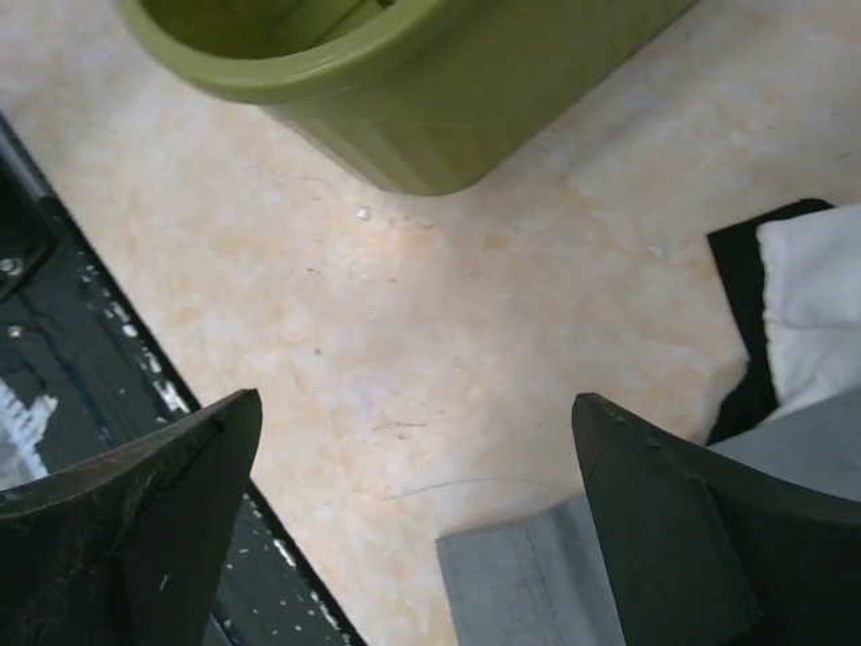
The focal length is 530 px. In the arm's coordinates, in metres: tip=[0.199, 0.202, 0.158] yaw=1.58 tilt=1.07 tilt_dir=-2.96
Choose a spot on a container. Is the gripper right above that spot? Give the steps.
Container: pixel (417, 93)
Where the gripper would land: (497, 408)
Gap right in the image ≈ -0.005 m
Gap up in the image ≈ 0.105 m
Image right, in the arm's axes = (cos(yaw), sin(yaw)) = (cos(1.58), sin(1.58)) = (-0.009, 1.000)
Image up, in the arm's axes = (-sin(yaw), cos(yaw)) = (-1.000, -0.009)
Move = gap right × image right + gap up × image up = -0.005 × (-0.009, 1.000) + 0.105 × (-1.000, -0.009) = (-0.105, -0.006) m
New position = tip + move = (0.199, 0.202) + (-0.105, -0.006) = (0.094, 0.196) m
Distance to move = √((-0.105)² + (-0.006)²) = 0.105 m
Lined up (within 0.02 m)? 0.105 ≥ 0.02, so no
